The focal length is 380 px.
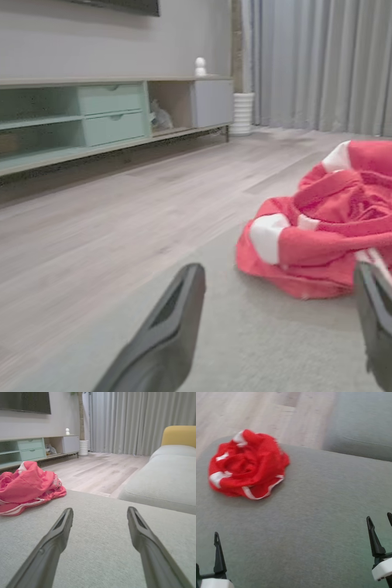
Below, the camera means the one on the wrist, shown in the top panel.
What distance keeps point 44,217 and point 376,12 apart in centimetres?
316.2

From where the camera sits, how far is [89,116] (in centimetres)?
205.6

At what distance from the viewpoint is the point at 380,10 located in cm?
321.3

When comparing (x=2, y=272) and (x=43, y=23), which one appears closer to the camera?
(x=2, y=272)

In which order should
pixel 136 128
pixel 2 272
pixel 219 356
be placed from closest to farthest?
pixel 219 356 < pixel 2 272 < pixel 136 128

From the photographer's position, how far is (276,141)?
3.200m

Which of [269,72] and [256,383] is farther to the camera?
[269,72]

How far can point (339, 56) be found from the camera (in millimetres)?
3494

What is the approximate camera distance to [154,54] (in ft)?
9.421

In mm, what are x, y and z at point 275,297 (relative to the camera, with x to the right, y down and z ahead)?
(67, 88, 315)

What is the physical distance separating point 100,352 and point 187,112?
256.7 cm

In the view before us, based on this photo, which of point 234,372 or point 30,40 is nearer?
point 234,372

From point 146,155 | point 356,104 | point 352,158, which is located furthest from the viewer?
point 356,104

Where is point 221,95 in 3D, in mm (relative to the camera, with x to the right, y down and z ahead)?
(204, -742, 2953)

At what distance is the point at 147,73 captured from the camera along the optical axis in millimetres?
2851

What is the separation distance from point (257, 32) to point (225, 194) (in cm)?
261.3

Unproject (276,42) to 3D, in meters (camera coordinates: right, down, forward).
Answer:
(0.785, -1.493, 3.796)

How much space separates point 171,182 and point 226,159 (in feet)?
1.975

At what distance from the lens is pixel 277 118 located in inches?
155.40

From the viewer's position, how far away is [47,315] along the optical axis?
99.0 cm

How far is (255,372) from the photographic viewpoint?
0.237 meters

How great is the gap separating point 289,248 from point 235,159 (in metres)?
2.271

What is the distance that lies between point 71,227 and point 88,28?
139.9cm
